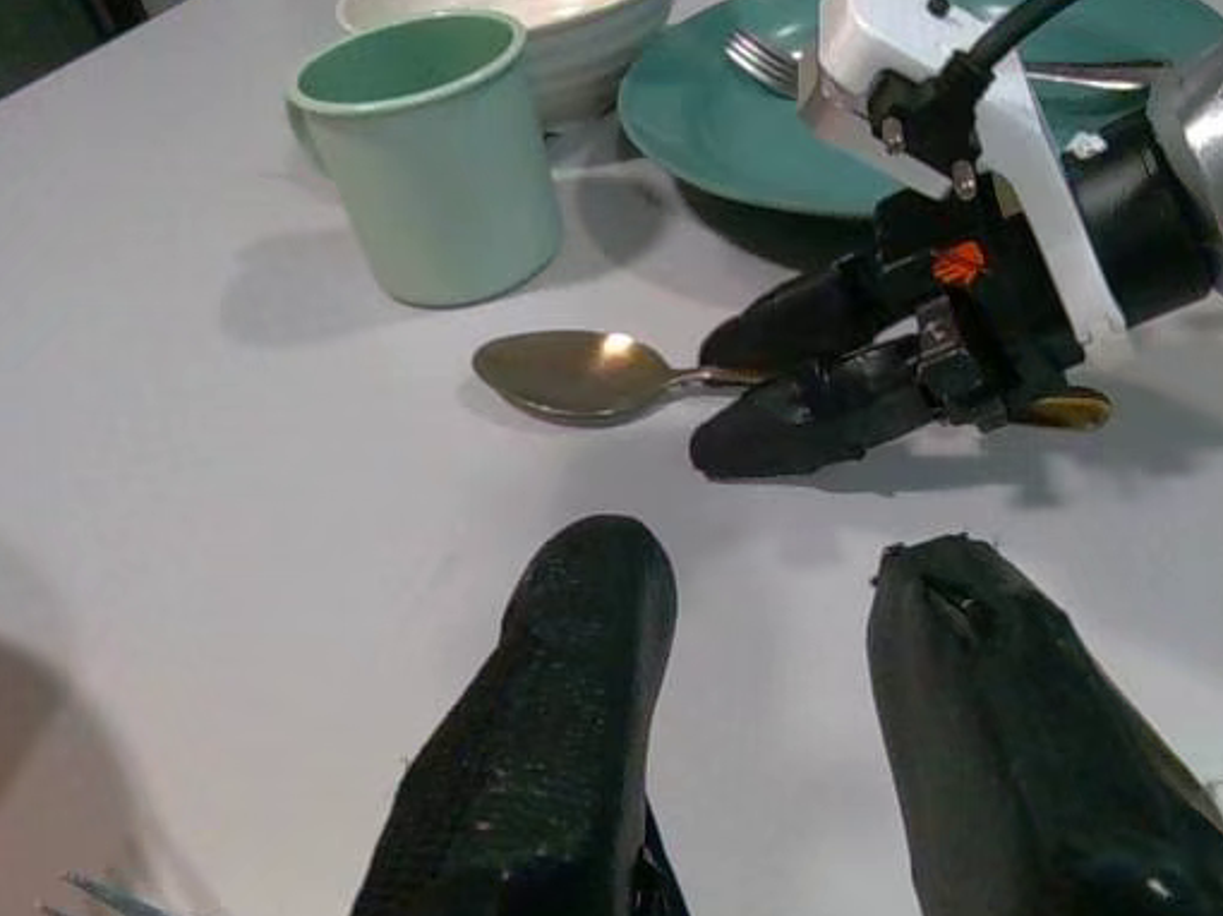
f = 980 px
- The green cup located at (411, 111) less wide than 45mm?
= No
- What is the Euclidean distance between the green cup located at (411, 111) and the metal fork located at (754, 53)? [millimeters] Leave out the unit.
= 192
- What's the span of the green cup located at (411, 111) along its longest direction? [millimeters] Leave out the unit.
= 107
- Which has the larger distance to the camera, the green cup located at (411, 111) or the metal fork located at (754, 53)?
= metal fork
